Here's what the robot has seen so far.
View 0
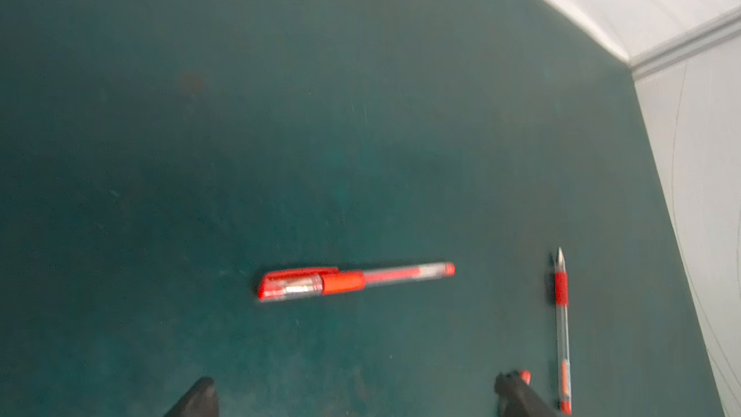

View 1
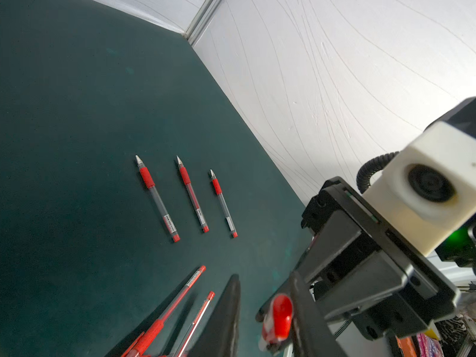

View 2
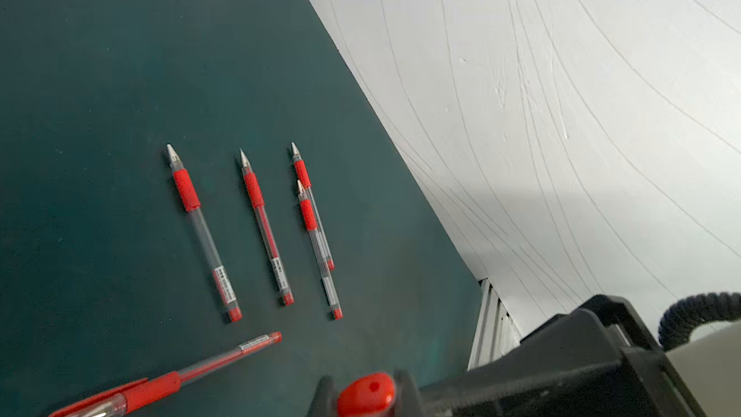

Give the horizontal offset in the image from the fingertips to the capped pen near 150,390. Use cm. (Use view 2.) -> left: 11.6
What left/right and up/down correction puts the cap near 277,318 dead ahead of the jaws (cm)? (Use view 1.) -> right: 0.5; down: 0.2
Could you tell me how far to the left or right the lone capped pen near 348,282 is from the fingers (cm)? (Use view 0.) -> left: 0.5
